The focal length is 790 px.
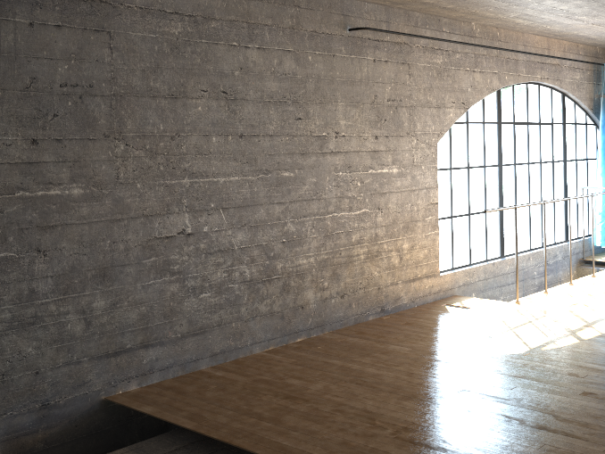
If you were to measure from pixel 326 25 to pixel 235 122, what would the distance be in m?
1.20

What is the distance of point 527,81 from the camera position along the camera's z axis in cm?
822

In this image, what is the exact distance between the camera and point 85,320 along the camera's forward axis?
173 inches

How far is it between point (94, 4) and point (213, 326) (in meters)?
2.14

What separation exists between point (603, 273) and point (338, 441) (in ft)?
17.7

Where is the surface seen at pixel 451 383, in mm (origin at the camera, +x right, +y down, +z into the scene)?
(864, 894, 4718)

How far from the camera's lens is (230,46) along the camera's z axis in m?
5.06

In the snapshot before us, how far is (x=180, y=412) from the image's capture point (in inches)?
168

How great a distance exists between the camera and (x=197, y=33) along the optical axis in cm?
485

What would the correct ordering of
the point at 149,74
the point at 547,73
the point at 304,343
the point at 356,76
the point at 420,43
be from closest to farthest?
the point at 149,74
the point at 304,343
the point at 356,76
the point at 420,43
the point at 547,73

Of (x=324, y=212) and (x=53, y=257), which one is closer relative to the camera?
(x=53, y=257)

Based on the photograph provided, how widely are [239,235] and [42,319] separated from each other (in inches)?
57.9

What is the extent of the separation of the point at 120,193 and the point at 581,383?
2.86 m

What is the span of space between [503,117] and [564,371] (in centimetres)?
3142

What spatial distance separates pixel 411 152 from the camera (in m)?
6.68

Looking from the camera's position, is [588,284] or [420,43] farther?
[588,284]

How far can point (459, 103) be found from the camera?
23.7 ft

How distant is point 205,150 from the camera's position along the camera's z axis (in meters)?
4.96

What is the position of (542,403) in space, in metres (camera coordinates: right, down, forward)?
(1.27, 0.93, 4.34)

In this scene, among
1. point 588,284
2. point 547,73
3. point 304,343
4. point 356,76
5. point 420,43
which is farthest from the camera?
point 547,73

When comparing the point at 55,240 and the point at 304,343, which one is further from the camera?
the point at 304,343

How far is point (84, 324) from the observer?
4394mm

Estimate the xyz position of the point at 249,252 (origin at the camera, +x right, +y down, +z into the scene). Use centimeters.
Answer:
(-36, 17, 531)
